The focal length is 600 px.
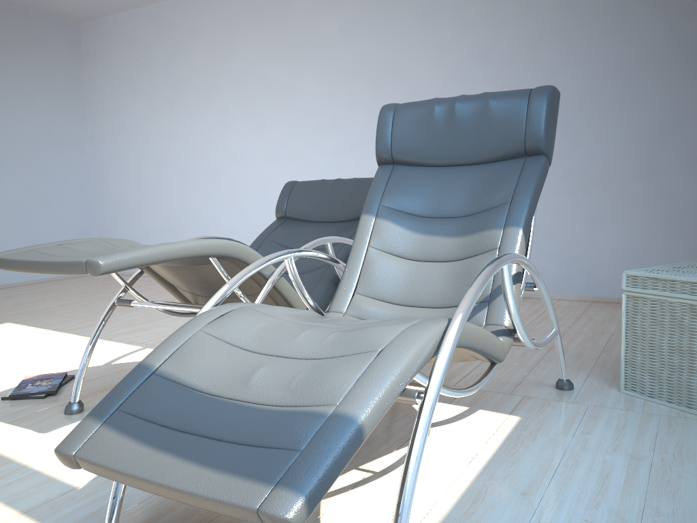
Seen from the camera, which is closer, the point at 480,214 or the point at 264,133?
the point at 480,214

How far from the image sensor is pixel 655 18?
4.12m

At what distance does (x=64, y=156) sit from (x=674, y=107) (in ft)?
20.1

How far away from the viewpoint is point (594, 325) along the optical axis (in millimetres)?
3755

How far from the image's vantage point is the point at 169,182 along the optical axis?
658 cm

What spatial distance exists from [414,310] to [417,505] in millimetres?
701

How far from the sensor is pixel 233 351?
1.49 metres

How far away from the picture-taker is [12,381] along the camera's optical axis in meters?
2.97

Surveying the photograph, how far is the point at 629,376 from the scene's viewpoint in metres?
2.48

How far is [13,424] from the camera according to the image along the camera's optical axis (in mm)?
2376

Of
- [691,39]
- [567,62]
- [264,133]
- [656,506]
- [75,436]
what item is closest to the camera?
[75,436]

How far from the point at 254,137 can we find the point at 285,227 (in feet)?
8.97

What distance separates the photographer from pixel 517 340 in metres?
2.21

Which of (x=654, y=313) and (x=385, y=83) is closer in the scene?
(x=654, y=313)

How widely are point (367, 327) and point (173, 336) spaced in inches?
20.1

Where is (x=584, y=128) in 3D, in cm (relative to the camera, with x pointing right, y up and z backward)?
(173, 97, -442)

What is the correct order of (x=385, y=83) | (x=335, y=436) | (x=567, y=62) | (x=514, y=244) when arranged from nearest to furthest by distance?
1. (x=335, y=436)
2. (x=514, y=244)
3. (x=567, y=62)
4. (x=385, y=83)

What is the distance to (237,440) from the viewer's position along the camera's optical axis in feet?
3.88

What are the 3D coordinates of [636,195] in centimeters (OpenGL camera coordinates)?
(205, 47, -429)

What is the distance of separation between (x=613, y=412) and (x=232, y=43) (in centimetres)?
503

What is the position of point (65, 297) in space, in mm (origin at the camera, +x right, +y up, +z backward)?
(-2627, -331, -5593)

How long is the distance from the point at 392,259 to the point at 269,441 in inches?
49.4

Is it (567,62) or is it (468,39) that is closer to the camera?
(567,62)
